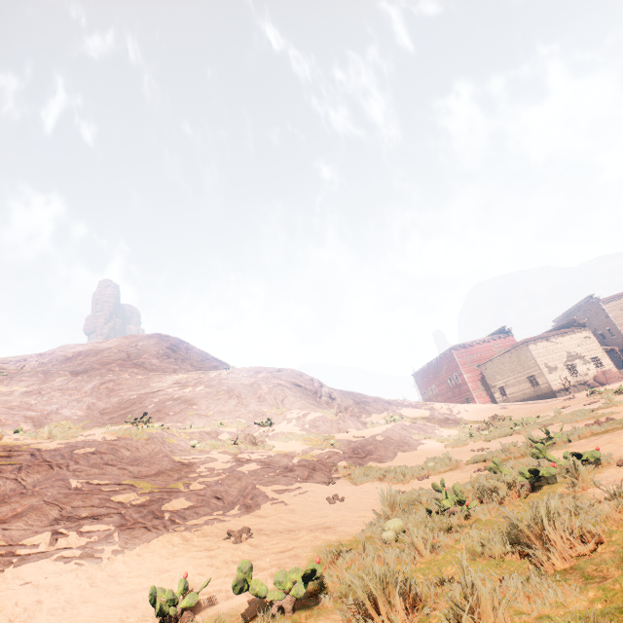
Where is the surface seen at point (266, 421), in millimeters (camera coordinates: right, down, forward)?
(-2409, 5828, 16578)

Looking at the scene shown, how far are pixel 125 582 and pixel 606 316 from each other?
66397 mm

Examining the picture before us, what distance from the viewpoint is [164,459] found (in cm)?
951

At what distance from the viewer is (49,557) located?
4.81 meters

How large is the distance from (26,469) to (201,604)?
651 cm

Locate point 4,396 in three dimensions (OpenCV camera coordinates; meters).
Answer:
(-18.73, 5.20, 19.00)

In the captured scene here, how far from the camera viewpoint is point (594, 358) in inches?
1558

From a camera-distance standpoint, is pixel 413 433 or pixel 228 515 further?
pixel 413 433

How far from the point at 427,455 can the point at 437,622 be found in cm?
1105

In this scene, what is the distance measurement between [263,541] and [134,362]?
1185 inches

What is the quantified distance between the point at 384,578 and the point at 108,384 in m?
25.9

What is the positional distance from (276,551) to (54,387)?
24.2 m

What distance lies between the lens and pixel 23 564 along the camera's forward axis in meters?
4.58

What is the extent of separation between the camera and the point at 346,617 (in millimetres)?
2369

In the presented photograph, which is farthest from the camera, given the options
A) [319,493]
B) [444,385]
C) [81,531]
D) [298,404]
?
[444,385]

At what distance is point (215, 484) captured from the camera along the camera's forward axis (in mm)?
8250

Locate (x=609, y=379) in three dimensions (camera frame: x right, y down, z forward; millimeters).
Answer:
(33284, 7547, 34750)

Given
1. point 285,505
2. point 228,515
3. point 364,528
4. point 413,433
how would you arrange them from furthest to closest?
point 413,433 → point 285,505 → point 228,515 → point 364,528

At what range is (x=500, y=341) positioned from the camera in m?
52.3

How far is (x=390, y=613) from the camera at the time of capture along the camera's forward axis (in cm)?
226

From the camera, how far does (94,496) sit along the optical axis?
6.65 meters

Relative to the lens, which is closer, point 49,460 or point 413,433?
point 49,460

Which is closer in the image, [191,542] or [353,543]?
[353,543]
